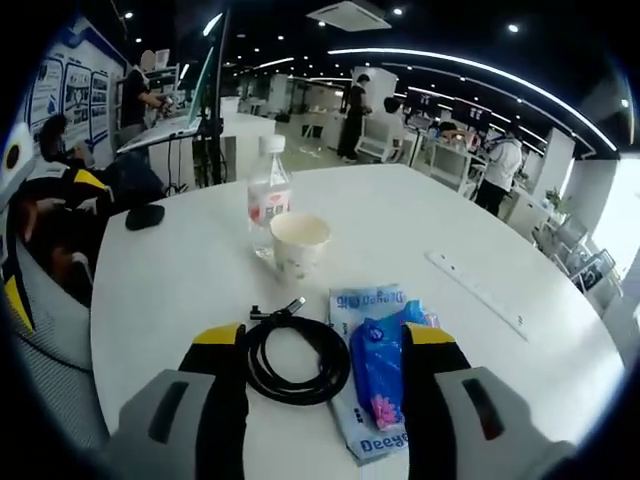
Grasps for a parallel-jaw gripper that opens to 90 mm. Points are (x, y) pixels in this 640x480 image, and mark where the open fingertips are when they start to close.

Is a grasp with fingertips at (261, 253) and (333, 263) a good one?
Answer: Yes

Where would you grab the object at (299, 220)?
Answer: [[263, 247], [332, 248]]

